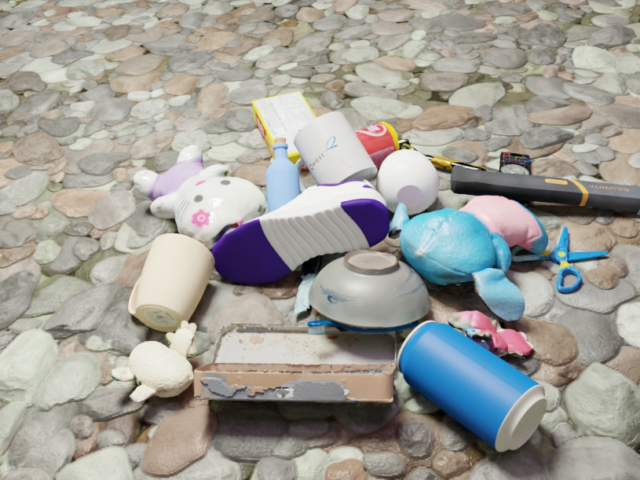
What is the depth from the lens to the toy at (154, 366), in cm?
82.7
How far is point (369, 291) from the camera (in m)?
0.84
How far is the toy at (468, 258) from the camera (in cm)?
91.7
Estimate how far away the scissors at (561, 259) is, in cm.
94.3
